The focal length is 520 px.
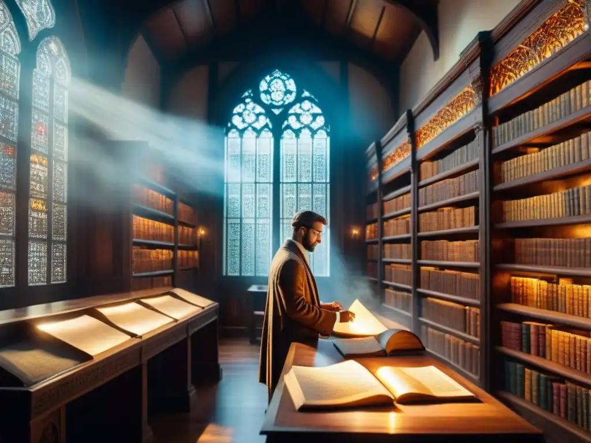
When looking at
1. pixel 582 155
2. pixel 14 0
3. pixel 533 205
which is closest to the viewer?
pixel 582 155

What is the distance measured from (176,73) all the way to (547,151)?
24.6ft

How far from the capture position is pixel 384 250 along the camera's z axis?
7.77 meters

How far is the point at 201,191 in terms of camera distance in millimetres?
9336

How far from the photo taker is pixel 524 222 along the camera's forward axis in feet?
12.2

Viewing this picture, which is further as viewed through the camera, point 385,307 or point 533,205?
point 385,307

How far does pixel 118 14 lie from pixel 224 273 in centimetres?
458

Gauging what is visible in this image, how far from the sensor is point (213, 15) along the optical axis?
28.3ft

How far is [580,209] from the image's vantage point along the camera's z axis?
313 cm

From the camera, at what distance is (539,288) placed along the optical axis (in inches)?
146

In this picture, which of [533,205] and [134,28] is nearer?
[533,205]

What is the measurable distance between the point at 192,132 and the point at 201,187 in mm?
1039

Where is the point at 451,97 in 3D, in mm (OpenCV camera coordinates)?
(1505, -1194, 4977)

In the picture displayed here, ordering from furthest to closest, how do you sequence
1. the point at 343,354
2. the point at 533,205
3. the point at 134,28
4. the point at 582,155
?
the point at 134,28
the point at 533,205
the point at 582,155
the point at 343,354

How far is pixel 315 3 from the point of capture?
8.60 m

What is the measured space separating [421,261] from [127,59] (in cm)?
489

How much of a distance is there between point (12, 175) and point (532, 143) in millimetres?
4662

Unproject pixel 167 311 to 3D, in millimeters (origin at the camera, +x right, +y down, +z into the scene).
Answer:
(-1110, 781, 4461)

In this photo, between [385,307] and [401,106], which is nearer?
[385,307]

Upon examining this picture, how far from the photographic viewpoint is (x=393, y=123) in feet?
30.6

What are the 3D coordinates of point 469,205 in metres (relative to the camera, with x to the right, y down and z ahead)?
(1.81, -0.17, 5.37)

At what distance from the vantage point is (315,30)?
9453 millimetres

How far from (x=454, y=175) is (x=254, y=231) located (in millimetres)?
4866
